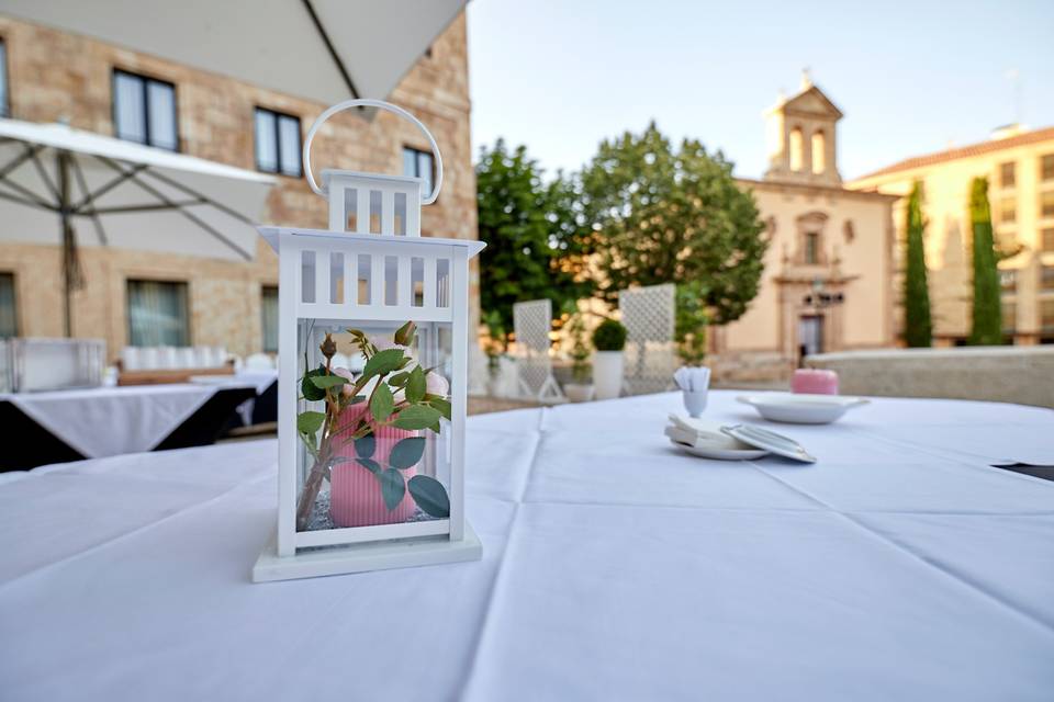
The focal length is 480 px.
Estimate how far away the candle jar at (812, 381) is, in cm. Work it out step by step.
Opposite edges: (791, 380), (838, 383)
True span ≈ 12.5 cm
Span in pixels = √((838 − 791)² + (383 − 380)²) = 47 px
Depth = focal length × true span / span in pixels = 480 × 12.5 / 47 = 127.7 cm
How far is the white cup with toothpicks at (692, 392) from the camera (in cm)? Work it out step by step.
Opposite edges: (692, 366), (692, 418)
True span ≈ 11.4 cm
Span in pixels = 418 − 366 = 52 px
Depth = focal length × true span / span in pixels = 480 × 11.4 / 52 = 105.2 cm
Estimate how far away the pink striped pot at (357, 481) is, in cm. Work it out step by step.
Opposite edges: (379, 428), (379, 525)
True span ≈ 8.3 cm
Span in pixels = 525 − 428 = 97 px
Depth = focal length × true span / span in pixels = 480 × 8.3 / 97 = 41.1 cm
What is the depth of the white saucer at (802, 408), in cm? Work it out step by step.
Opposite edges: (737, 397), (867, 402)
True span ≈ 27.5 cm
Span in pixels = √((867 − 737)² + (402 − 397)²) = 130 px
Depth = focal length × true span / span in pixels = 480 × 27.5 / 130 = 101.5 cm
